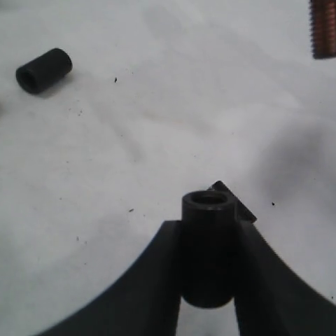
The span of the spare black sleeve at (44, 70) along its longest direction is 3.7 centimetres.
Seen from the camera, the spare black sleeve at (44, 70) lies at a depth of 21.6 centimetres.
